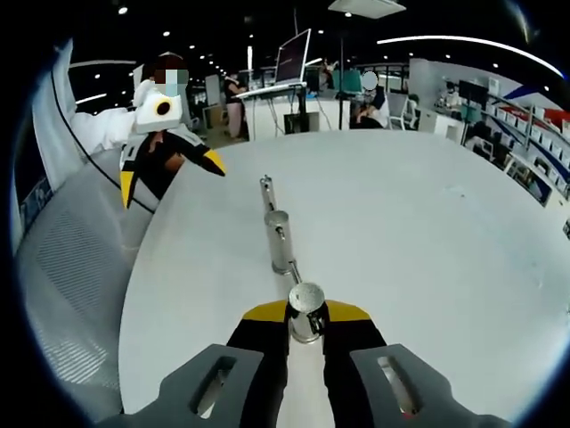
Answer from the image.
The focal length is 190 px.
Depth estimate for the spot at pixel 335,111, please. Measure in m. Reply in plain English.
The depth of the spot at pixel 335,111 is 1.833 m.

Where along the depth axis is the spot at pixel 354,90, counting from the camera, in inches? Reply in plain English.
From the lens, the spot at pixel 354,90 is about 57.8 in away.

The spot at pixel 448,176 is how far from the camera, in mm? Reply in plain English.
The z-distance from the camera to the spot at pixel 448,176 is 345 mm.

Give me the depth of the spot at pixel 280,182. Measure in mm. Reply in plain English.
The spot at pixel 280,182 has a depth from the camera of 328 mm.

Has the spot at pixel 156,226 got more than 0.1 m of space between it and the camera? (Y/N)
Y.

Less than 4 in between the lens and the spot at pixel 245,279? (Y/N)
N.

